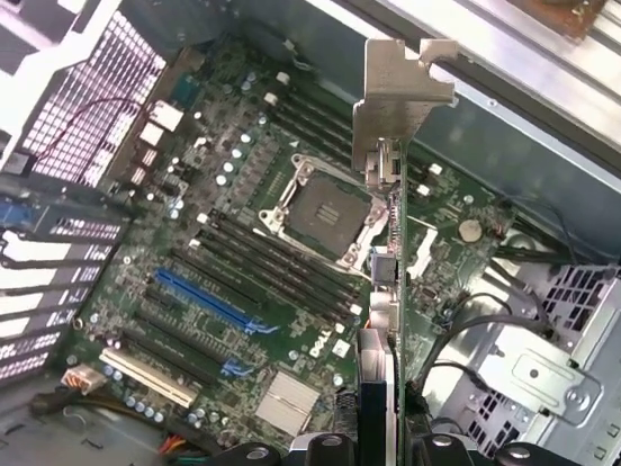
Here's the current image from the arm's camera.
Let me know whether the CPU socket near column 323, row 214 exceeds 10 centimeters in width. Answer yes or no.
no
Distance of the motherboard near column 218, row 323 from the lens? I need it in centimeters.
It's about 38.3 centimeters away.
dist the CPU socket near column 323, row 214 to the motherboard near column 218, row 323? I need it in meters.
Best guess: 0.131 meters.
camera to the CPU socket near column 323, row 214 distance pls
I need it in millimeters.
Maybe 381 millimeters.
